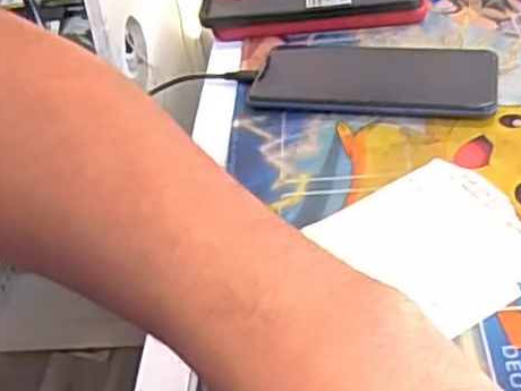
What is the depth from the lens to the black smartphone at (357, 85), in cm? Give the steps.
Edge pixels: (250, 82), (497, 88)
Real size across the view ≈ 16.8 cm
Size in the image = √((497 − 250)² + (88 − 82)²) = 247 px
Focal length ≈ 710 px
Distance from the camera = focal length × real size ÷ size in the image = 710 × 16.8 ÷ 247 = 48.3 cm
